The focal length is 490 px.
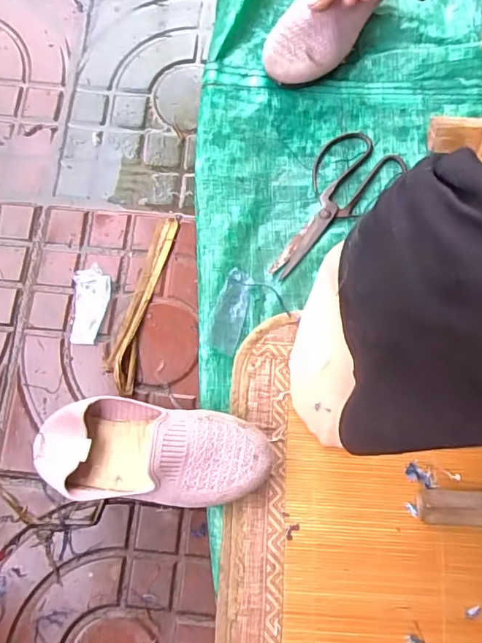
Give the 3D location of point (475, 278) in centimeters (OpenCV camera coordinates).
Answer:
(7.5, -1.4, 15.5)

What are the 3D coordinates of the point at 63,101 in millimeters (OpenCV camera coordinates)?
(-217, -269, 593)

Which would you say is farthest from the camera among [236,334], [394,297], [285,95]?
[285,95]

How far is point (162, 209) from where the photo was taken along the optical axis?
0.559 metres

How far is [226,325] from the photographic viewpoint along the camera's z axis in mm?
510

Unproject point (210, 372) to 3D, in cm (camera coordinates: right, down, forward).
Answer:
(-3.1, 5.2, 49.9)

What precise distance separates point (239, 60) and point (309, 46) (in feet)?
0.275

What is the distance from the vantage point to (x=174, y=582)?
468 millimetres

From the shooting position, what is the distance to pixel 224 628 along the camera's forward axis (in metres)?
0.441

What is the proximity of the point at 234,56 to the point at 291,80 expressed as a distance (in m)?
0.076

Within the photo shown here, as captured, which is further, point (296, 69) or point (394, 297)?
point (296, 69)

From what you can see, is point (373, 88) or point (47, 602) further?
point (373, 88)

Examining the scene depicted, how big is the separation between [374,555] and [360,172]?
0.409m

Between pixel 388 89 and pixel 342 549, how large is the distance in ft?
1.713

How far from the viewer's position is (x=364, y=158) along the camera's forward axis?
57.0cm

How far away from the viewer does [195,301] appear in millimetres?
531

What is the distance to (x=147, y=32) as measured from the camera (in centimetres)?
61.2

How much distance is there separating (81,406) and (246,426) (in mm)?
157

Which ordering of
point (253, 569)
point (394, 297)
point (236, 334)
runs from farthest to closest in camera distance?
point (236, 334), point (253, 569), point (394, 297)

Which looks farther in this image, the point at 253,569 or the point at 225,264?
the point at 225,264

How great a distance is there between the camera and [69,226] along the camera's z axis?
1.813 ft

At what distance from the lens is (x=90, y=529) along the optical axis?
1.571 ft

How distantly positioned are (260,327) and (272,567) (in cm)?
23.1
